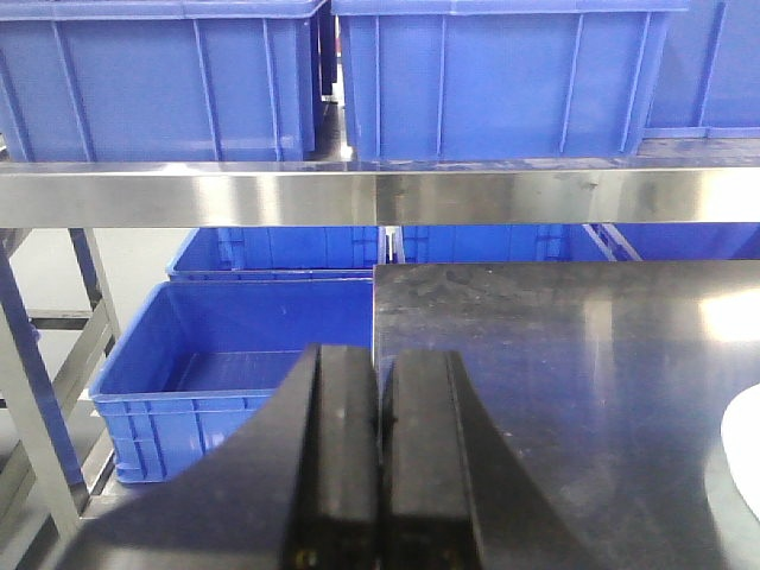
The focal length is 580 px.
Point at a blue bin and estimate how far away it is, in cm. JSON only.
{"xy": [476, 80], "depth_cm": 59.8}
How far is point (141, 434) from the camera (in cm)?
85.6
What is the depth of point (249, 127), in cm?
61.2
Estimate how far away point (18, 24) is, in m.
0.56
